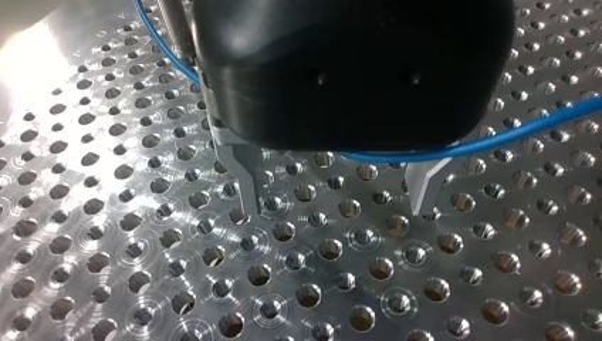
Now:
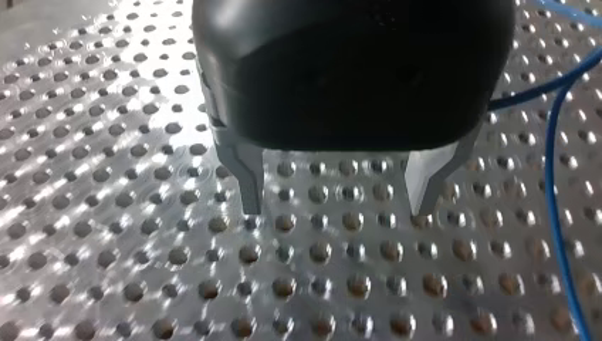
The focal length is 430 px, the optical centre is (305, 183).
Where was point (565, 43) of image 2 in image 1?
[532, 44]
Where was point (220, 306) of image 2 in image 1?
out of view
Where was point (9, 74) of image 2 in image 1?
out of view
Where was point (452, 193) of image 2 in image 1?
[511, 264]
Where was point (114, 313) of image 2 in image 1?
out of view
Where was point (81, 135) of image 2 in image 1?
[15, 331]
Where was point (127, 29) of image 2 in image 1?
[26, 153]
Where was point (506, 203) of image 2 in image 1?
[572, 258]
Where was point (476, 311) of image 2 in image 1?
out of view
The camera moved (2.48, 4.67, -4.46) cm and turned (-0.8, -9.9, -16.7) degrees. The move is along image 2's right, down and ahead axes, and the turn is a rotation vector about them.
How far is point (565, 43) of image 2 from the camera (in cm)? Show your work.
In image 1: (532, 44)
Lens distortion: small
Corrected for the turn = (532, 44) rotated by (0.8, 9.9, 16.7) degrees = (675, 112)
Shift in x = 675 - 565 = 110 px
Pixels from centre = 675 - 305 = 370 px
Depth = (focal length * move right - pixels from centre * move ahead) / shift = (430 * 2.48 - 370 * (-4.46)) / 110 = (1066.4 - (-1650.2)) / 110 = 2716.6 / 110 = 24.7 cm
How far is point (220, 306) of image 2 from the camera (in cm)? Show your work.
In image 1: out of view, so can't triangulate
Depth by eye ≈ 16.0 cm
